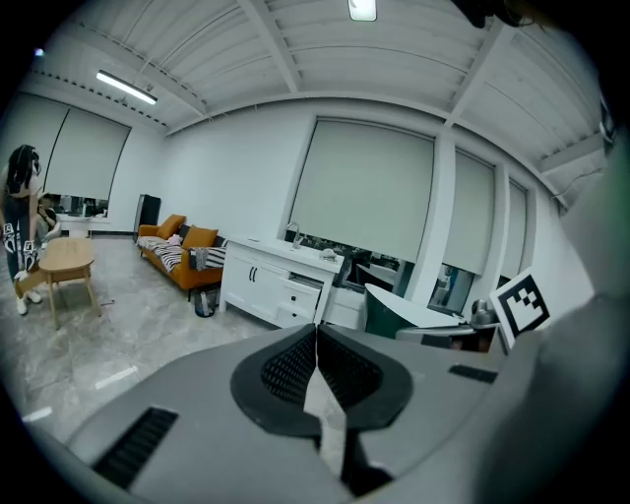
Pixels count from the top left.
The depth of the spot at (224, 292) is 1.30 m.
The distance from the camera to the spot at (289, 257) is 1.09 m.
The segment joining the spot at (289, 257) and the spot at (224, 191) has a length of 1.60 m.
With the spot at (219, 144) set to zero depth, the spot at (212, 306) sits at -0.62 m.
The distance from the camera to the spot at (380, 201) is 1.57 m.
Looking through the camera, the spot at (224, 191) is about 1.85 m away.
